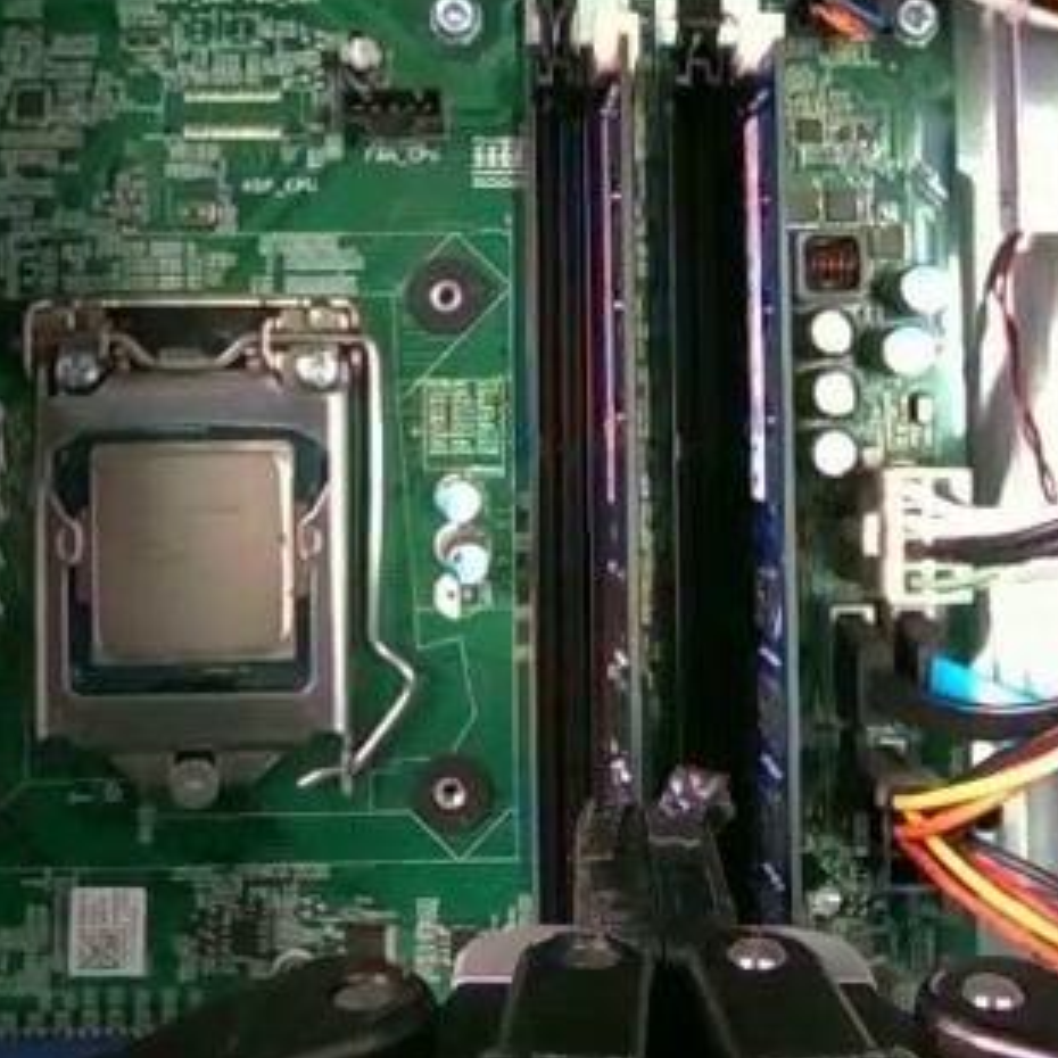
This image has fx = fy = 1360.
> Suppose you stand behind the camera facing the same way. Which shoulder, right or left, is the CPU socket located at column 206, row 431 farther from?
right
> If you swept your gaze across the photo from one side edge to the other, which edge, left or right, should you start from to reach the CPU socket as early as possible?
left
> Would the centre of the photo get closer to the square metal processor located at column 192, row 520 if the square metal processor were nudged slightly leftward?
no
